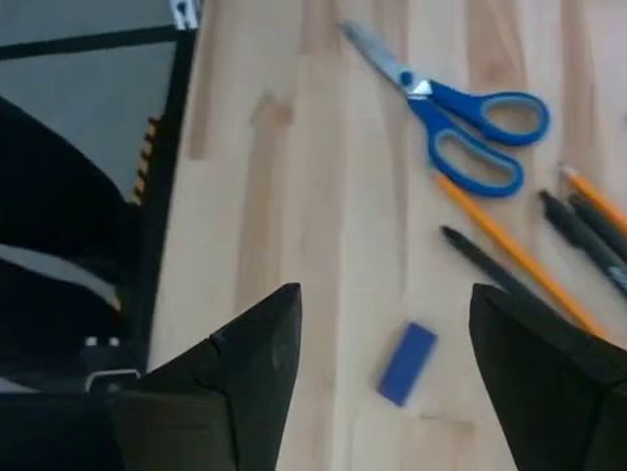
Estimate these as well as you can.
Prompt: Should a stitched panorama frame go on the left or right edge to reveal more space on the side of the gripper opposite the blue-handled scissors?
Response: Left

Prompt: Which way should I slide the picture under the crop box to centre the blue-handled scissors, left or right?
Response: Left

